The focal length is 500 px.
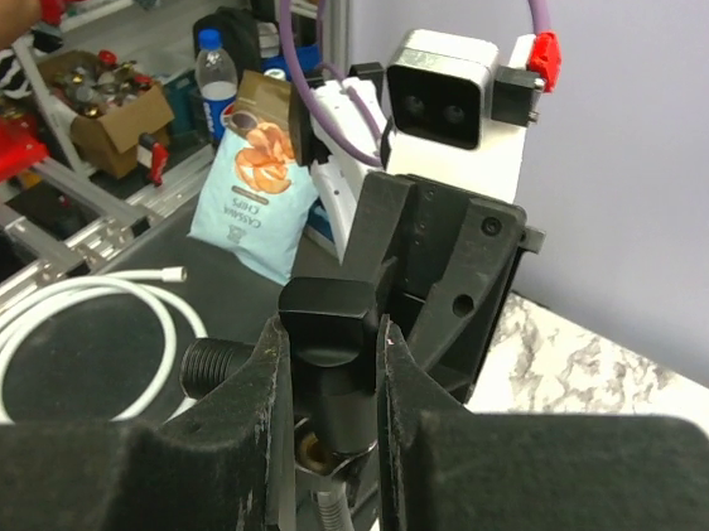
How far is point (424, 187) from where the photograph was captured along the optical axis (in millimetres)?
214

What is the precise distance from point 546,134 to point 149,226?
24.35 inches

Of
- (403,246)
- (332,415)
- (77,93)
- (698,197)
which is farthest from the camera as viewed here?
(77,93)

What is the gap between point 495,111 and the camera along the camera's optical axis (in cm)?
20.8

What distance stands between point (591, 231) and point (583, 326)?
173mm

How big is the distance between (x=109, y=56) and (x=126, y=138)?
1.275 ft

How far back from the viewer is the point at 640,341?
699mm

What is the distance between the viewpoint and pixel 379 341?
0.418 feet

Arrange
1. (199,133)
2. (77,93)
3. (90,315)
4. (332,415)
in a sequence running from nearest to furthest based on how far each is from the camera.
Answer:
(332,415) < (90,315) < (77,93) < (199,133)

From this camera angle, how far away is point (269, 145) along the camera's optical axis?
0.730 meters

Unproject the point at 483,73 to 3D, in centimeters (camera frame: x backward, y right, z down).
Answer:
(-18.8, 4.9, -7.3)

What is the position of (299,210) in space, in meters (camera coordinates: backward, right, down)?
(-0.723, -0.080, -0.081)

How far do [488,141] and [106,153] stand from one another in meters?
2.005

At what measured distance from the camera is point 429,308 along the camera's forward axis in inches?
7.52

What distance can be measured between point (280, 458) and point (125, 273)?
722 mm

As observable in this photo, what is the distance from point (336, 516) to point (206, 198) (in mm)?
636

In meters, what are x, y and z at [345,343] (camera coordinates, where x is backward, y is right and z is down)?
(-0.125, -0.002, 0.020)

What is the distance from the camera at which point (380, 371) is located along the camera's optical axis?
108mm

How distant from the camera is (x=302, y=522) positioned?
52.8cm

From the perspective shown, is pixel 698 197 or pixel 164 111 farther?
pixel 164 111

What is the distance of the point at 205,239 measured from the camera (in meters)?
0.778

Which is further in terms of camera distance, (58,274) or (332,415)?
(58,274)

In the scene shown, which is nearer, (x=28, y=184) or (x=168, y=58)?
(x=28, y=184)
